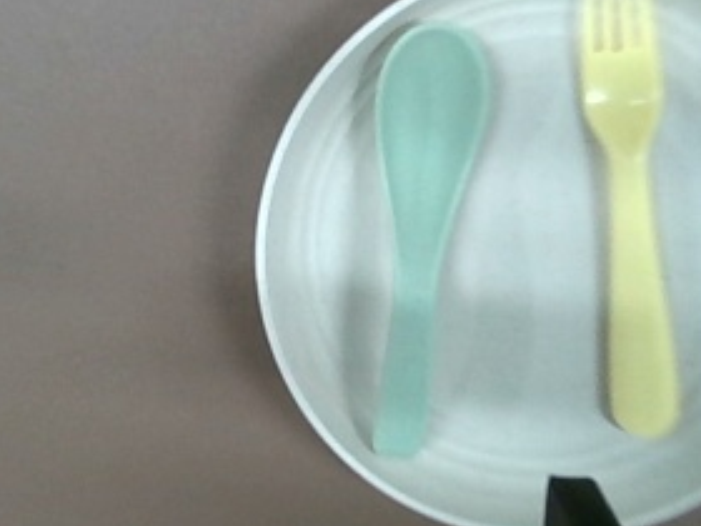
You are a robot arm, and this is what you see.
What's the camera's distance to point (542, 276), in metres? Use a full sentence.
The range from the camera to point (542, 276) is 0.349 metres.

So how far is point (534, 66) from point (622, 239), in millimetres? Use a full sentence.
The 3D distance between point (534, 66) and point (622, 239) comes to 68 millimetres.

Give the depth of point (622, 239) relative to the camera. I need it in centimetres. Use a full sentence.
The distance between the lens and point (622, 239) is 34.1 centimetres.

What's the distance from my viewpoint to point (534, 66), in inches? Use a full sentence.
In camera coordinates, point (534, 66) has a depth of 12.9 inches.

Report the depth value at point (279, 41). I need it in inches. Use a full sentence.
Seen from the camera, point (279, 41) lies at a depth of 12.8 inches.

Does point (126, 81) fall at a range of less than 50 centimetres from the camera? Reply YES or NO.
YES

